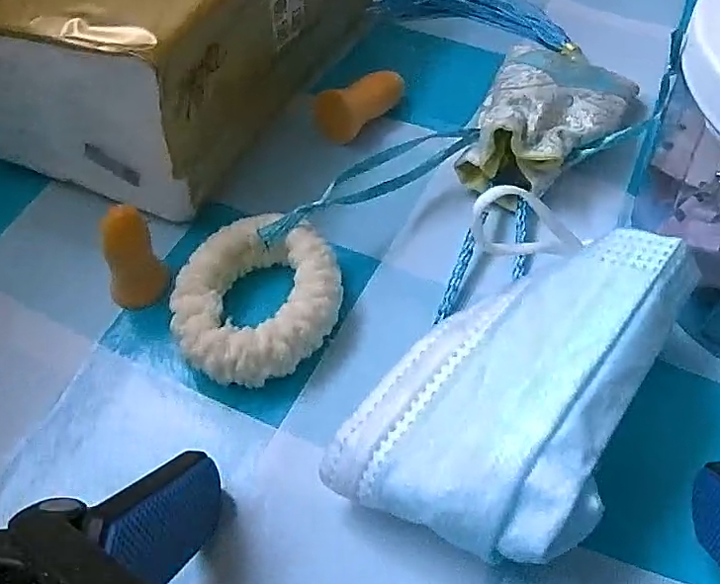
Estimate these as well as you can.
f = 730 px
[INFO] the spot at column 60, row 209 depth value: 21.8 centimeters
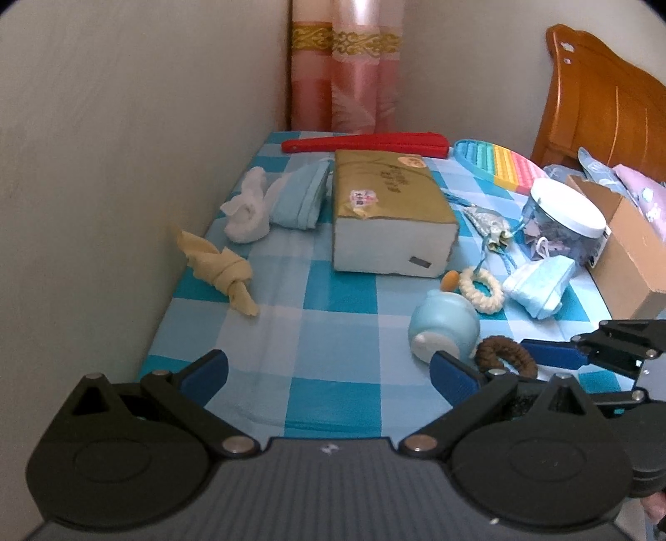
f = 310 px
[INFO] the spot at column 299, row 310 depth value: 23.0 centimeters
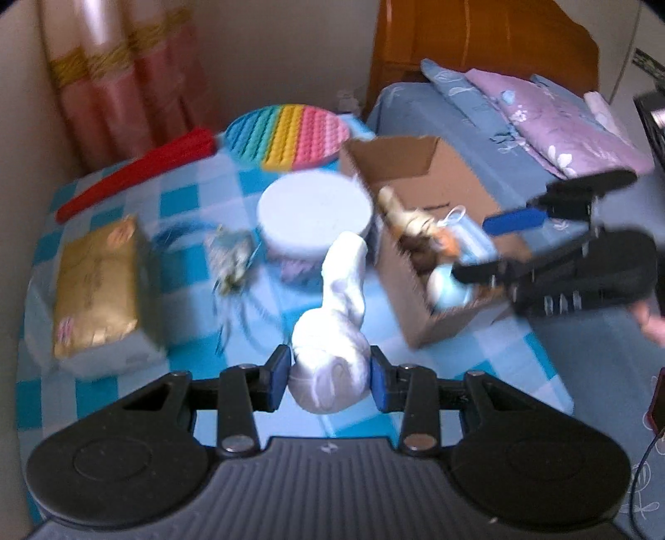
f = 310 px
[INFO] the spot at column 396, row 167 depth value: 37.6 centimeters
